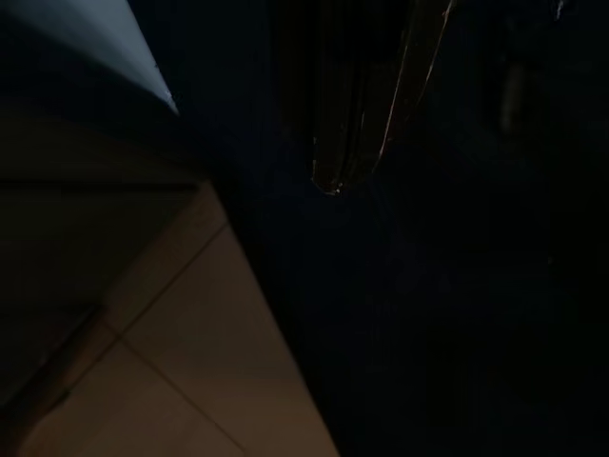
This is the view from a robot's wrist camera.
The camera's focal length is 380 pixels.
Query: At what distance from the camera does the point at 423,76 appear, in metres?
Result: 0.074 metres.
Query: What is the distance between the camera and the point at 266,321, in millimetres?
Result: 797 millimetres.
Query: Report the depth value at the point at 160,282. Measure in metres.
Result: 0.803 metres.
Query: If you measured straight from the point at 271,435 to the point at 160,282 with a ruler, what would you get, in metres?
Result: 0.406 metres.
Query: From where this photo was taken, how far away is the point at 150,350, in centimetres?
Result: 81.8 centimetres.
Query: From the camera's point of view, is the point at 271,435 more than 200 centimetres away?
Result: No.
